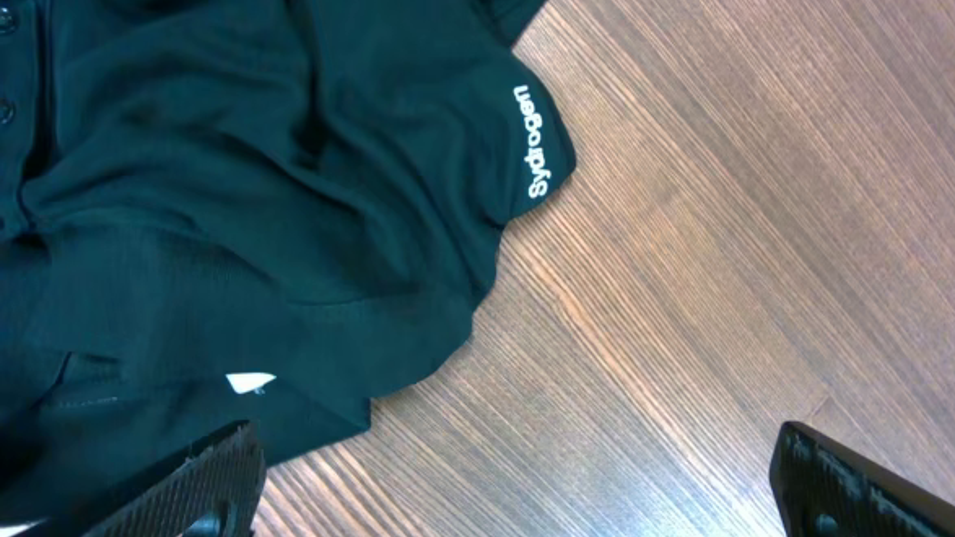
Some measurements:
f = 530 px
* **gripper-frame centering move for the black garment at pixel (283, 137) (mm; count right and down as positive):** -90, -26
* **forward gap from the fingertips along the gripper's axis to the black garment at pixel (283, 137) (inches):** 5.1
